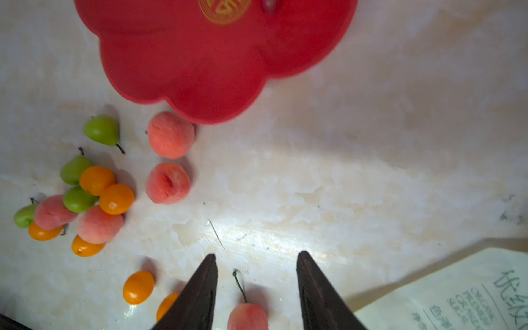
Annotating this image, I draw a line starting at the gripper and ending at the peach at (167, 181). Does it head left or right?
left
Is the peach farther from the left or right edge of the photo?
right
